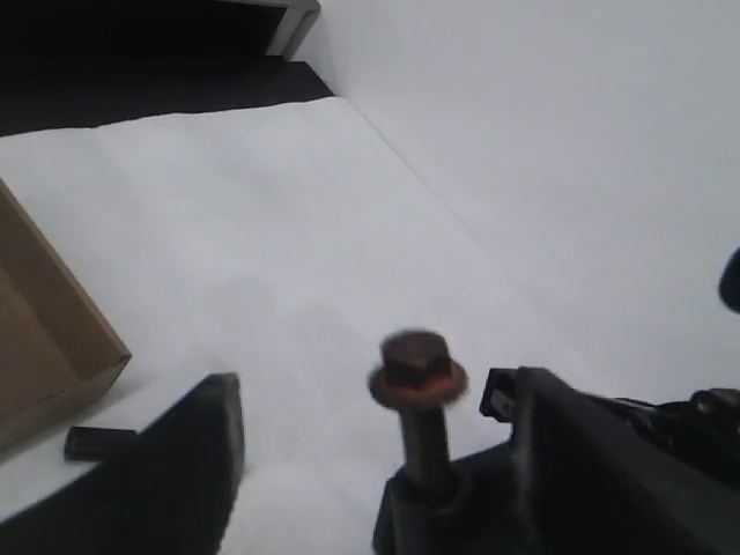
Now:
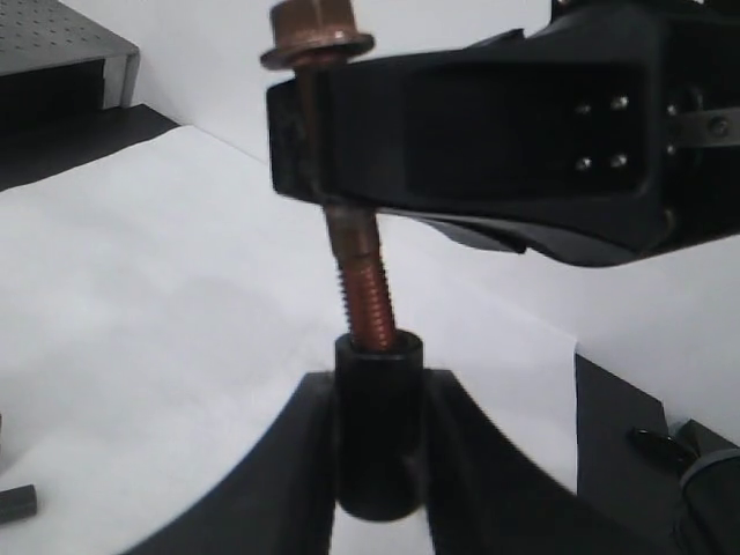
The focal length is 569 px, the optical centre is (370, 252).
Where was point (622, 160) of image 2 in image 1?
moved
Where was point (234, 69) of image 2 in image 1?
[406, 58]
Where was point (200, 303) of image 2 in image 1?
[314, 287]
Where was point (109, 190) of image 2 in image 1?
[258, 143]
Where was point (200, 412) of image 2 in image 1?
[290, 402]
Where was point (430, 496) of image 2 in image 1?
on the gripper
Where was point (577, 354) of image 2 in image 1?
hidden
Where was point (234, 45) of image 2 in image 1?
[416, 34]
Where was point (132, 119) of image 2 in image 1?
[290, 75]
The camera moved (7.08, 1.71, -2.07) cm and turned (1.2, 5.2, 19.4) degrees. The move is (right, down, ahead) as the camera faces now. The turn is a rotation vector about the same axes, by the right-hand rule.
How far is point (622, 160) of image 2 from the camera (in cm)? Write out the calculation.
Same point in image 1: it moved, so can't triangulate
Depth ≈ 10.1 cm
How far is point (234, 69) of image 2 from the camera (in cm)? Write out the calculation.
Same point in image 1: (406, 58)
Lens distortion: small
Corrected for the turn = (406, 58) rotated by (-1.2, -5.2, -19.4) degrees = (291, 78)
Disparity in x = 291 - 234 = 57 px
Pixels from centre = 291 - 370 = -79 px
Depth = (focal length × move right - pixels from centre × move ahead) / disparity = (569 × 7.08 - (-79) × (-2.07)) / 57 = (4028.52 - 163.53) / 57 = 3864.99 / 57 = 67.8 cm
